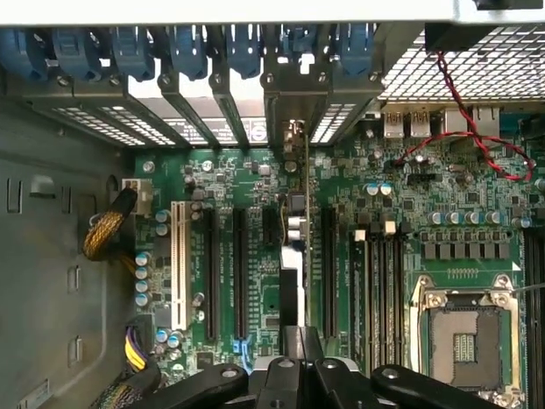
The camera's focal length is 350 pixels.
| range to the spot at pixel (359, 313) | 9.5 inches |
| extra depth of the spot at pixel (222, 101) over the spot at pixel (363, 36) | 1.1 inches |
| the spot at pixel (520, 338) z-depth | 9.4 inches |
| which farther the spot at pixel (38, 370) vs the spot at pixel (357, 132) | The spot at pixel (357, 132) |
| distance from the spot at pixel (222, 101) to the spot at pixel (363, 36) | 2.4 inches |
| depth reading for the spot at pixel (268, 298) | 9.5 inches |
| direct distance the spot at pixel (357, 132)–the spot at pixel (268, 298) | 5.2 inches |
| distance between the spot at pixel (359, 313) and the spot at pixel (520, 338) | 4.5 inches |
